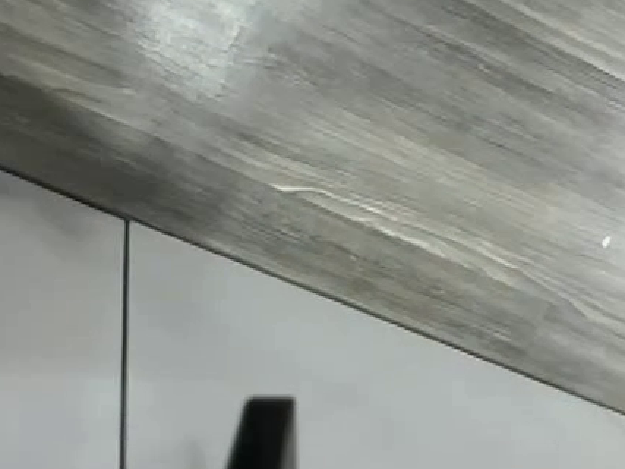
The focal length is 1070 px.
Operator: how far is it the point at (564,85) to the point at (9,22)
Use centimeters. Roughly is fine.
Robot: 50
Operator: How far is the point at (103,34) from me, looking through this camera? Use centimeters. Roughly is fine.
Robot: 91
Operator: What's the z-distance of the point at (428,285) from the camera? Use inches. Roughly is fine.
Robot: 41
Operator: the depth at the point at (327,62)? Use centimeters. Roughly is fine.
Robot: 97
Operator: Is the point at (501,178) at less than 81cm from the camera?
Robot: no
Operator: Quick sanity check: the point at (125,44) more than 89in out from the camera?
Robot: no
